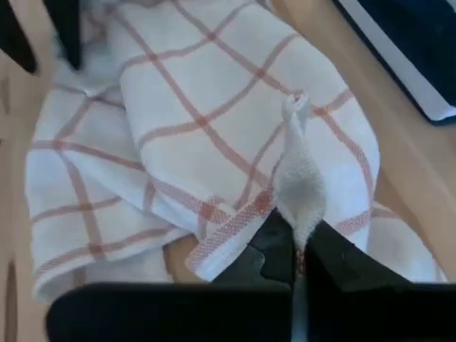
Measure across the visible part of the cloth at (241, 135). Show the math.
Real span: about 21.9 cm
Edges: (29, 154), (369, 125)
Span in the image = sqrt((369 - 29)^2 + (154 - 125)^2) = 341 px
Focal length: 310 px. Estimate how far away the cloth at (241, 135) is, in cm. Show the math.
Distance = focal length * real span / span in the image = 310 * 21.9 / 341 = 19.9 cm
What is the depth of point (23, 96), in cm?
24.3
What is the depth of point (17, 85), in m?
0.248
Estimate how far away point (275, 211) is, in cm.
9.9
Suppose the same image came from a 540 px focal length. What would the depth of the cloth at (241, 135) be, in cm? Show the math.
Distance = focal length * real span / span in the image = 540 * 21.9 / 341 = 34.7 cm
